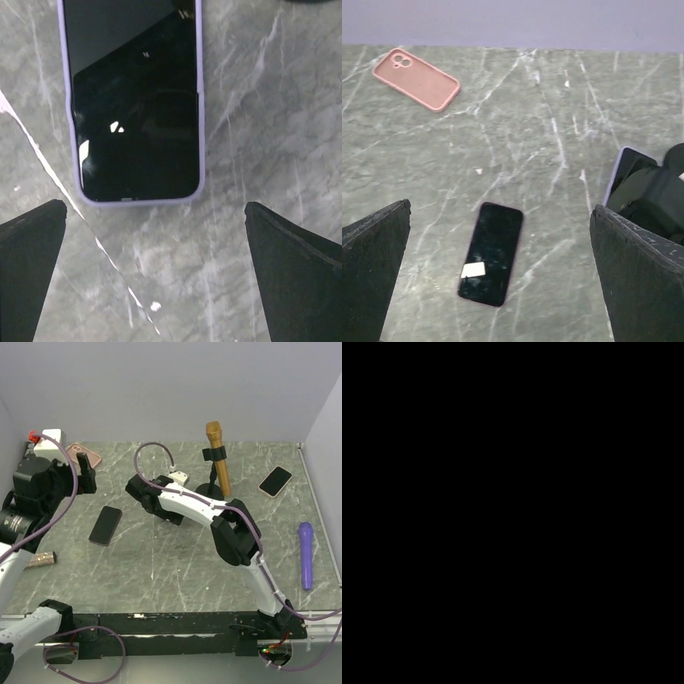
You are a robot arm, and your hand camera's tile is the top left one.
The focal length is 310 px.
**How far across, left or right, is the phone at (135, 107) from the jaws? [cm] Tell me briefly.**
Looks like 1.1 centimetres to the left.

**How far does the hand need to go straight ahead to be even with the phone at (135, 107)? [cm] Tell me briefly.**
5.9 centimetres more.

